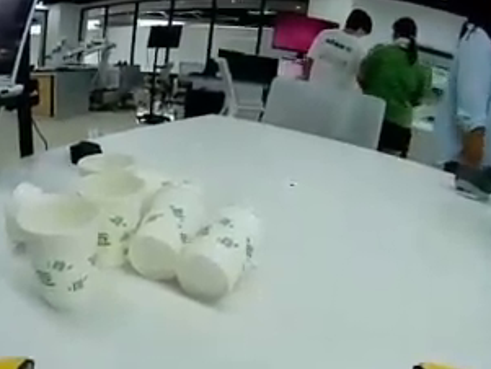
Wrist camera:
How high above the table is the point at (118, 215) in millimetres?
59
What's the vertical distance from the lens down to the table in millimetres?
208
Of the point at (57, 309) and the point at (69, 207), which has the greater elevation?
point at (69, 207)
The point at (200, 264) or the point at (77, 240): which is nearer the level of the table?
point at (200, 264)
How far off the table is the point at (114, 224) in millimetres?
50
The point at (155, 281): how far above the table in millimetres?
0
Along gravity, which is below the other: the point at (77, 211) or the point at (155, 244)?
point at (155, 244)
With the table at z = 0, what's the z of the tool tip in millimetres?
109
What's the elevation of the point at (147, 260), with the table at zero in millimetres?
23
